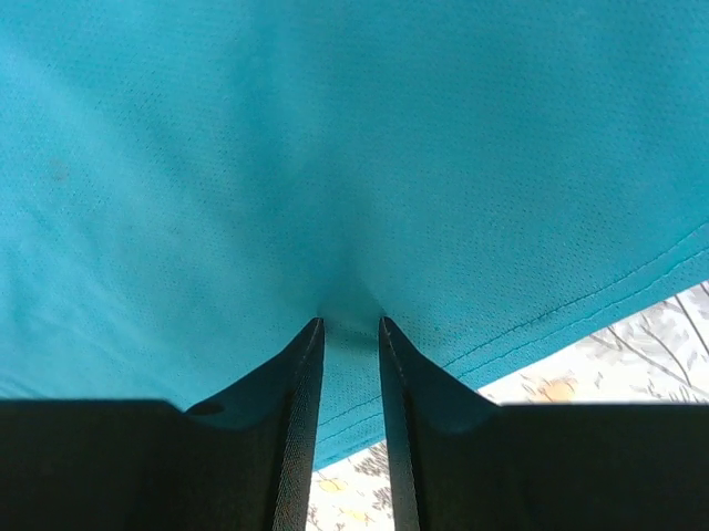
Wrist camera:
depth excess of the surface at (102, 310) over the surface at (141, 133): 1.4 inches
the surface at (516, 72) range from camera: 4.1 inches
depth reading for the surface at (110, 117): 5.2 inches
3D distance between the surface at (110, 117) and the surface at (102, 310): 2.9 inches
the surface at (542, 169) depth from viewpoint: 4.6 inches
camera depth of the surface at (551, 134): 4.4 inches
